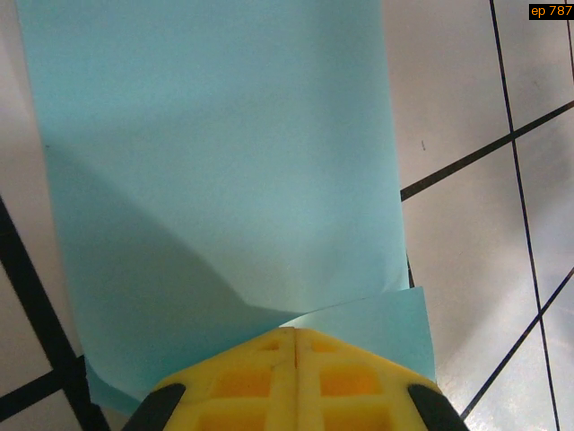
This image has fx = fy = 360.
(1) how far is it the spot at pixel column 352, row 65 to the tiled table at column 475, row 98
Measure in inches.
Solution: The spot at pixel column 352, row 65 and the tiled table at column 475, row 98 sit about 3.0 inches from each other.
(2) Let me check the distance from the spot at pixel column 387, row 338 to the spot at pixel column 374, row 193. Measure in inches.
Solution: The distance from the spot at pixel column 387, row 338 to the spot at pixel column 374, row 193 is 1.8 inches.
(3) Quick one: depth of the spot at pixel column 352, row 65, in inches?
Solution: The spot at pixel column 352, row 65 sits 4.3 inches from the camera.
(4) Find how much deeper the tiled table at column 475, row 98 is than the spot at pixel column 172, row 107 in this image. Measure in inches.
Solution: The depth of the tiled table at column 475, row 98 exceeds that of the spot at pixel column 172, row 107 by 3.0 inches.
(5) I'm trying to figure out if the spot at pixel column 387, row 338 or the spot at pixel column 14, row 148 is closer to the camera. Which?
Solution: Comparing the spot at pixel column 387, row 338 and the spot at pixel column 14, row 148, the smaller distance from the camera belongs to the spot at pixel column 14, row 148.
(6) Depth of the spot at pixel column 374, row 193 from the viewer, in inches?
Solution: In camera coordinates, the spot at pixel column 374, row 193 has a depth of 4.5 inches.
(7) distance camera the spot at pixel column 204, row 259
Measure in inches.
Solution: Relative to the camera, the spot at pixel column 204, row 259 sits at a depth of 3.2 inches.
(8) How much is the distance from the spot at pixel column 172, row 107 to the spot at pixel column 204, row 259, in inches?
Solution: The distance separating the spot at pixel column 172, row 107 and the spot at pixel column 204, row 259 is roughly 1.4 inches.
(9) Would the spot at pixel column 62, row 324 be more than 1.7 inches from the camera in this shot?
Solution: Yes
